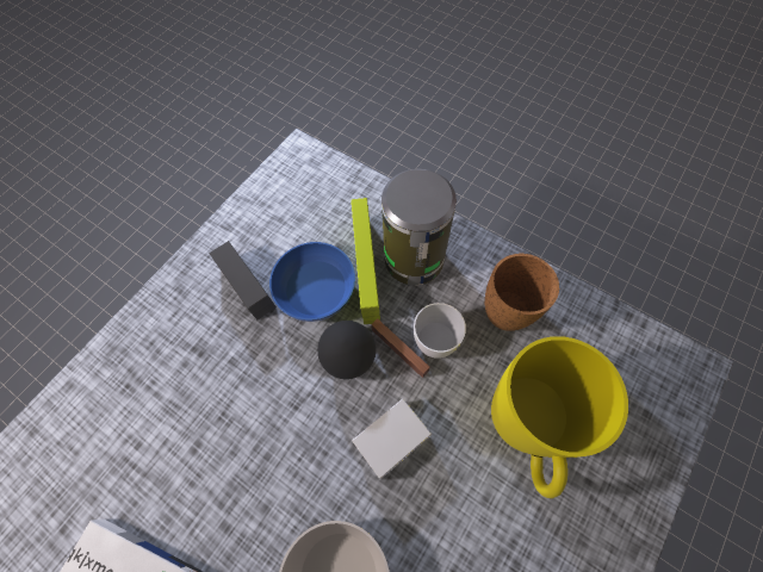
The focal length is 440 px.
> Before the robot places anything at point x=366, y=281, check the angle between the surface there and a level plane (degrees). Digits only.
0
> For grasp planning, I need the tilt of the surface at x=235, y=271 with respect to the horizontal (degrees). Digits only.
0
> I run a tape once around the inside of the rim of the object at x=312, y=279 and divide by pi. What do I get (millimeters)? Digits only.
86
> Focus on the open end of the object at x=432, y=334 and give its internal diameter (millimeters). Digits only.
47
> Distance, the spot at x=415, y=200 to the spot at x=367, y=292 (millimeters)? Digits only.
102
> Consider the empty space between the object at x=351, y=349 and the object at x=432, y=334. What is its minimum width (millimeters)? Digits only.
38
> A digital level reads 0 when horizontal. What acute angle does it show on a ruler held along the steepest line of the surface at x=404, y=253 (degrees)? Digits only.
90
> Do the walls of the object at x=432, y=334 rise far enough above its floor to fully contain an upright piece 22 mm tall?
yes
